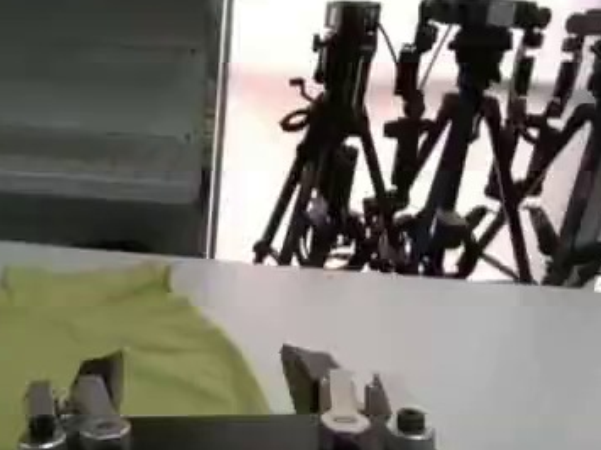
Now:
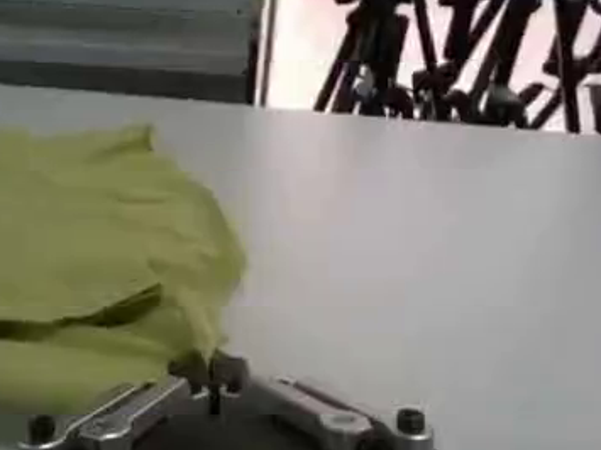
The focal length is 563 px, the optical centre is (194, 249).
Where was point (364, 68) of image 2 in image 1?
[316, 194]
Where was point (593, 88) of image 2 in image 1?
[532, 211]
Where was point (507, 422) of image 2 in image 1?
out of view
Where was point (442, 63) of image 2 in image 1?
[390, 190]
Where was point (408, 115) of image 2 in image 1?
[362, 243]
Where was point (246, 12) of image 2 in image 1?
[195, 139]
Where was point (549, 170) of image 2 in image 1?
[538, 337]
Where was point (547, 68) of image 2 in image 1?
[488, 192]
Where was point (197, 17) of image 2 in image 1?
[145, 143]
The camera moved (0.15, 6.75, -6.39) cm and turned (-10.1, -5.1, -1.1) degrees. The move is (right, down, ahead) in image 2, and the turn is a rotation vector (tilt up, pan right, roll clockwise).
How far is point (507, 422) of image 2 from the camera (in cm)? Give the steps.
Same point in image 1: out of view, so can't triangulate
Estimated depth ≈ 24.6 cm
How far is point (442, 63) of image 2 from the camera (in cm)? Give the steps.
Same point in image 1: (390, 190)
Lens distortion: small
With the camera's turn undone = (390, 190) rotated by (10.1, 5.1, 1.1) degrees = (459, 87)
Disparity in y = 87 - 63 = 24 px
Pixels from centre = 87 - 249 = -162 px
Depth = (focal length × move down - pixels from centre × move ahead) / disparity = (563 × 6.75 - (-162) × (-6.39)) / 24 = (3800.25 - 1035.18) / 24 = 2765.07 / 24 = 115.2 cm
